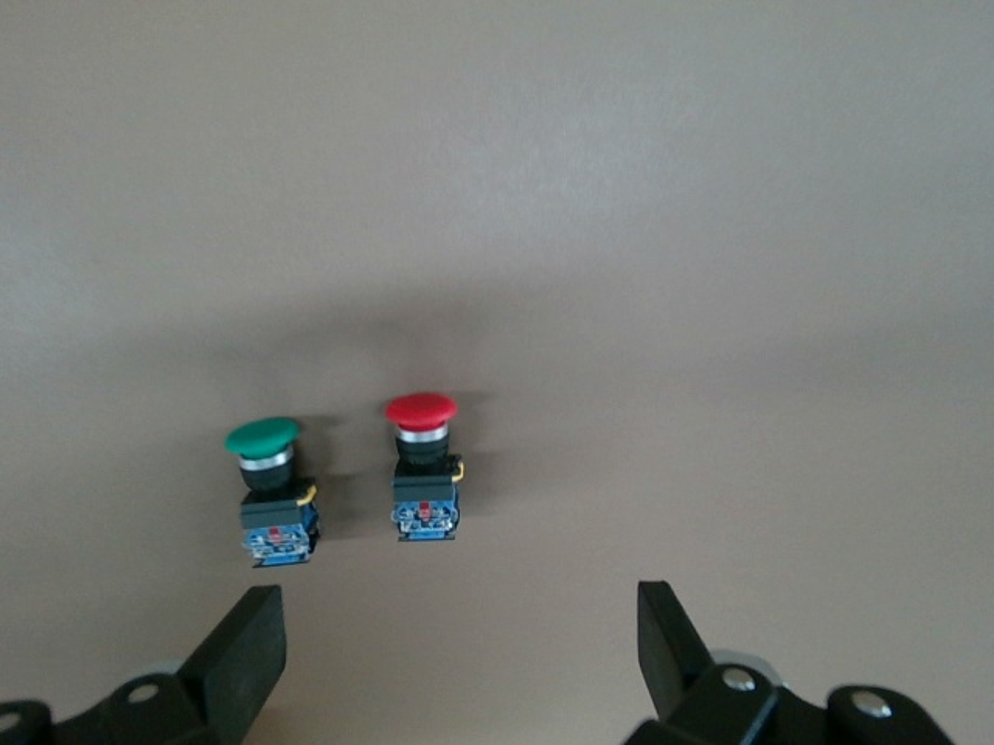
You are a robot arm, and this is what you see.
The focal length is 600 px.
**Question:** To make the green-capped button near (257,441)'s bounding box enclose the red button near (420,412) as well, do you extend it on the left or right side?
A. left B. right
**Answer:** B

**Question:** To push the green-capped button near (257,441) away from the red button near (420,412), should I put my hand on the left or right side of the green-capped button near (257,441), as seen from the camera?
A. right B. left
**Answer:** A

